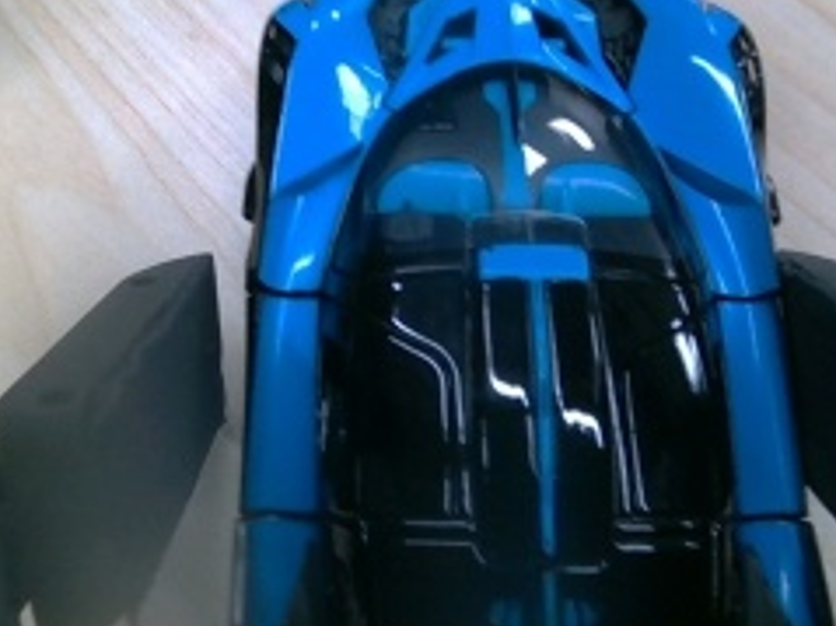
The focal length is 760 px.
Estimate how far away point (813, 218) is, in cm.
11.9
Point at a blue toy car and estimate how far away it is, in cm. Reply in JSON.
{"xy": [526, 508], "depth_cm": 6.3}
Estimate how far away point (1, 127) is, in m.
0.12
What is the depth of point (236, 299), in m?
0.11
